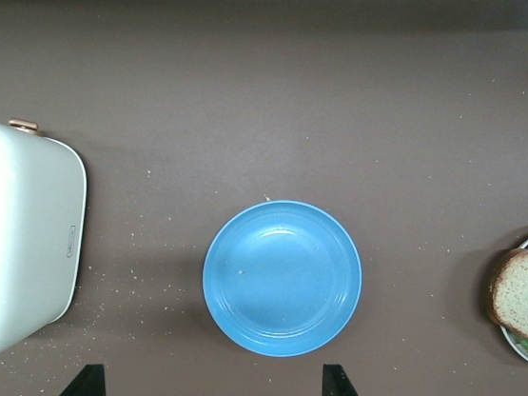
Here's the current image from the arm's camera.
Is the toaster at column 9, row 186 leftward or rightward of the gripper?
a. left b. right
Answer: a
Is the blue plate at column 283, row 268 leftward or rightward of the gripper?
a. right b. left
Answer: a
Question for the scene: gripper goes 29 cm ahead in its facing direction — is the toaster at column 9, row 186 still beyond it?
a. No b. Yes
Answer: a
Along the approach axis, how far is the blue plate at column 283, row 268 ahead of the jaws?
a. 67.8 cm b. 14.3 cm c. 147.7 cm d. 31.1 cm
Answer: d
